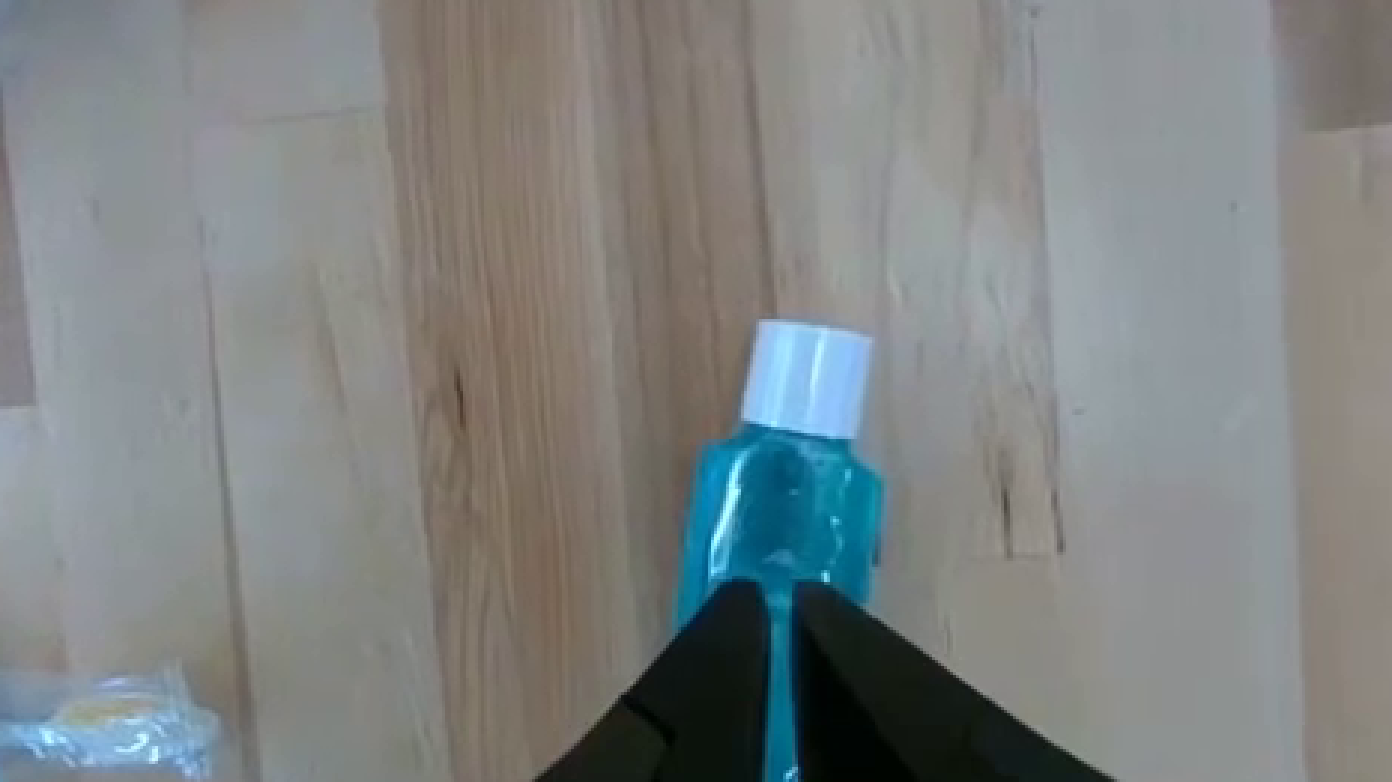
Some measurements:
[INFO] depth to the white cap (inches): 6.9
[INFO] width across the white cap (inches): 0.8
[INFO] lens-to-small blue bottle distance (inches): 7.1
[INFO] d(the white cap seen at (x=808, y=386), the small blue bottle seen at (x=787, y=505)) (inches): 0.9
